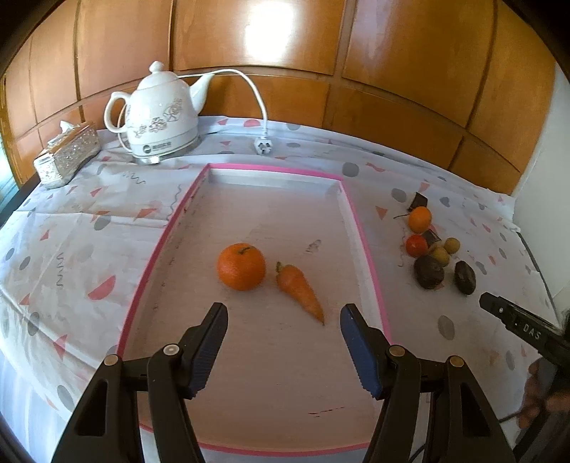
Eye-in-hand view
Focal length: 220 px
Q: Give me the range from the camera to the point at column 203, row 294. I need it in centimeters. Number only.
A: 17.5
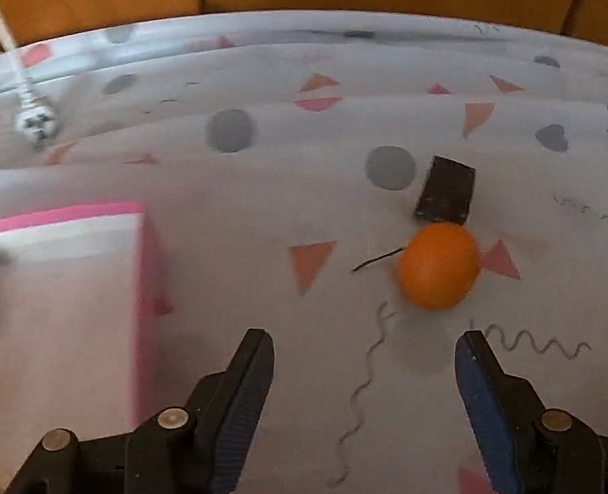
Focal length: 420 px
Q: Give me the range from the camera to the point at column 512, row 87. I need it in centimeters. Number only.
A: 30.2
